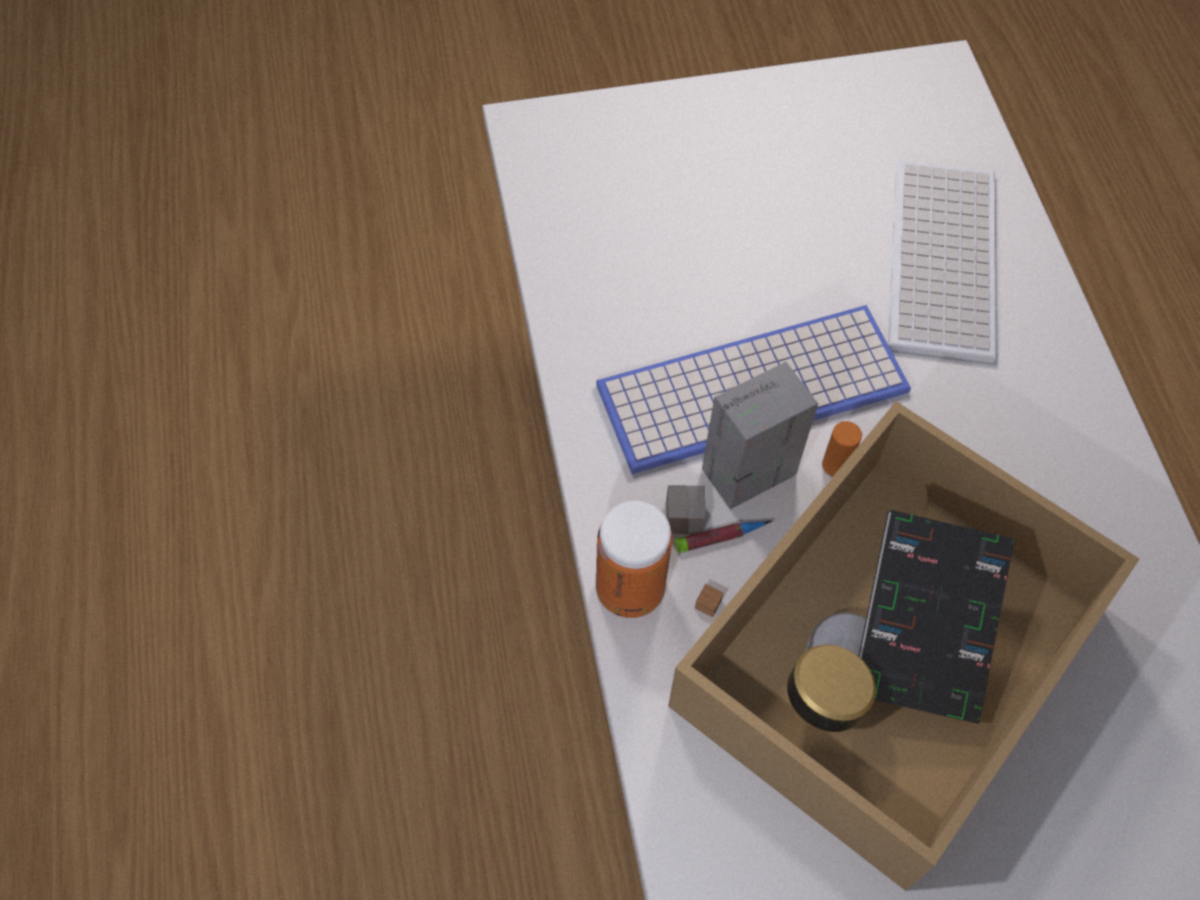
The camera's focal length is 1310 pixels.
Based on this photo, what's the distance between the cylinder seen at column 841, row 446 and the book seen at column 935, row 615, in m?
I'd say 0.22 metres.
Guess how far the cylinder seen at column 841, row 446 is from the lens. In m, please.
Its depth is about 1.48 metres.
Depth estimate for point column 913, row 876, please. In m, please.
It's 1.26 metres away.
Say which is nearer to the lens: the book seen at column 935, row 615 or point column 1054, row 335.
I'd say the book seen at column 935, row 615.
